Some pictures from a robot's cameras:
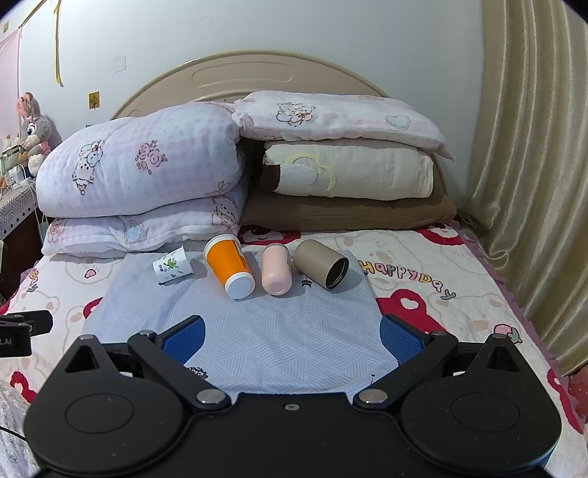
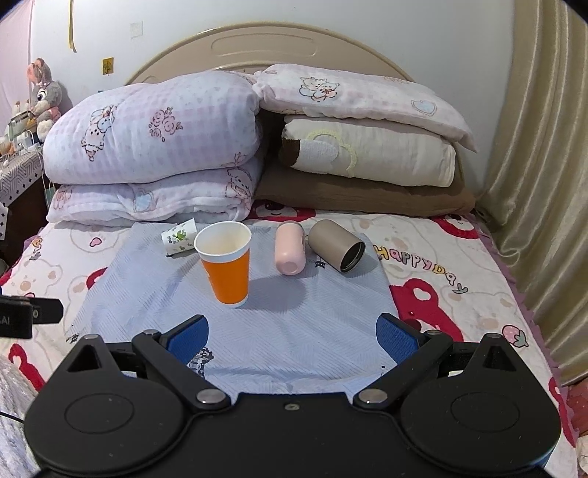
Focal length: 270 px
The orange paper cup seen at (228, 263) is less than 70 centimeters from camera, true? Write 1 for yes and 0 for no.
1
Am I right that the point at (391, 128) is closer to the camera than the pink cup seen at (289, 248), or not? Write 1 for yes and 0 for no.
0
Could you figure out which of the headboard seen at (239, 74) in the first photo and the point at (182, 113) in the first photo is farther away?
The headboard seen at (239, 74) in the first photo, I'd say.
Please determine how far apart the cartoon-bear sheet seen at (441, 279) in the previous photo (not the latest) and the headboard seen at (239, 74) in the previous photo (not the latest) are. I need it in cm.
~99.8 centimeters
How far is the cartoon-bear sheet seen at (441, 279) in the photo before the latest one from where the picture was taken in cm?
It's roughly 62.3 centimeters from the lens.
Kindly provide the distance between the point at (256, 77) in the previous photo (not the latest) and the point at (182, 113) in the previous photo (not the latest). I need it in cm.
I get 47.1 centimeters.
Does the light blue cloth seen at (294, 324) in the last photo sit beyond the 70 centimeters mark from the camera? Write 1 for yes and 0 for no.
0
